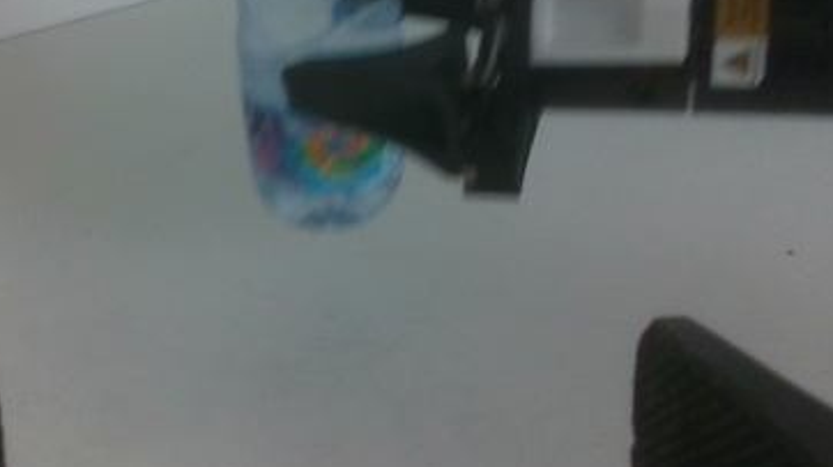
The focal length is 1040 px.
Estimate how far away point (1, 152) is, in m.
0.588
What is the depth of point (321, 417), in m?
0.452
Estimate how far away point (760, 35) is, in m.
0.338
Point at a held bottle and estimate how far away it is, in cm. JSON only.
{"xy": [318, 26], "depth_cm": 38.4}
